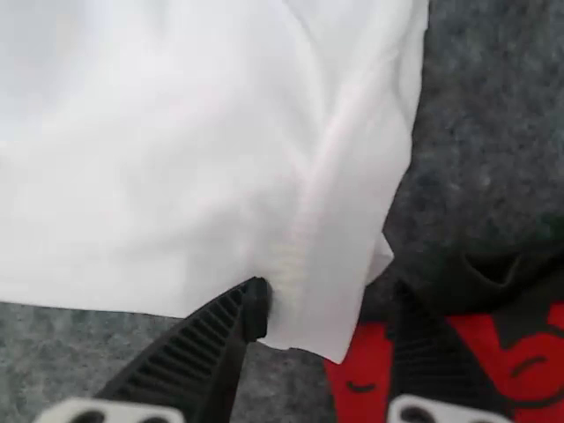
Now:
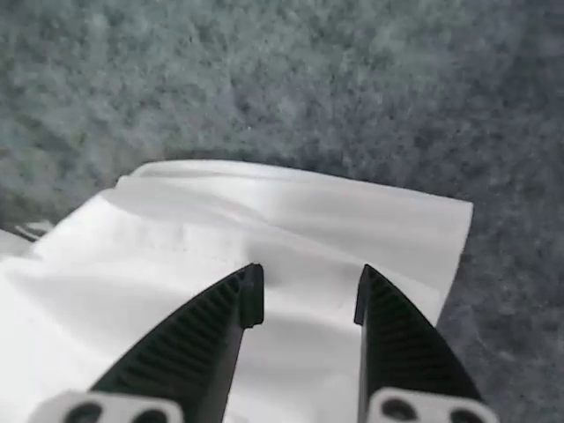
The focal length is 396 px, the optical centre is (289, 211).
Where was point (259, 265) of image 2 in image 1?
moved
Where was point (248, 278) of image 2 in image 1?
on the gripper
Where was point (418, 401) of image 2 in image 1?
on the gripper
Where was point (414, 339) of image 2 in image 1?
on the gripper
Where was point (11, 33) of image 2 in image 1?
out of view
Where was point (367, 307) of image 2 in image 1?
on the gripper
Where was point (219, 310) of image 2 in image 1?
on the gripper
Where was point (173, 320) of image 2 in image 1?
on the gripper
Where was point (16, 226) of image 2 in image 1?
out of view
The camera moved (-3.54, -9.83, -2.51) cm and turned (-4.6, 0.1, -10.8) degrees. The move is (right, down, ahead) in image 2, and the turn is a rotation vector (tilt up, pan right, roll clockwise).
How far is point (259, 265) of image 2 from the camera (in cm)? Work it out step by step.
Same point in image 1: it moved, so can't triangulate
Depth by eye ~ 12.7 cm
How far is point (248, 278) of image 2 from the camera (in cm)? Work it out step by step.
Same point in image 1: it moves with the camera, so can't triangulate
Depth by eye ~ 12.0 cm
